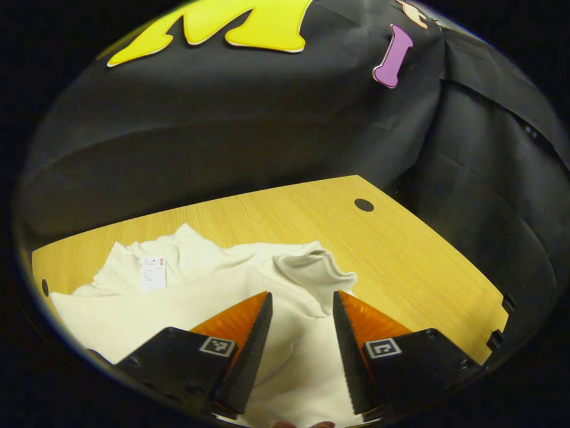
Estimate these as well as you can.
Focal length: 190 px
Comparing the spot at pixel 415,296 and the spot at pixel 425,164, the more distant object is the spot at pixel 425,164.
From the lens, the spot at pixel 195,115 is about 0.25 m away.
The spot at pixel 379,79 sits 0.32 m from the camera.
